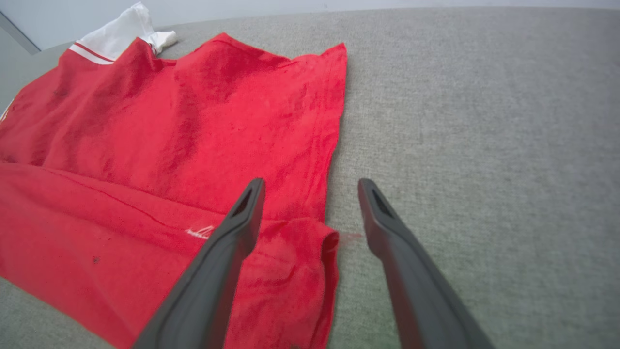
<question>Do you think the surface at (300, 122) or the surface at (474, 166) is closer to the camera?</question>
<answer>surface at (474, 166)</answer>
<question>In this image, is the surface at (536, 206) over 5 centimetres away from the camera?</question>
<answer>yes</answer>
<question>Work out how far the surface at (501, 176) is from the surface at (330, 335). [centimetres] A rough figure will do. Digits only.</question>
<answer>13</answer>
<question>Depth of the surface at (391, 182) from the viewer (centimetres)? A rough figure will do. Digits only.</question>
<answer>14</answer>
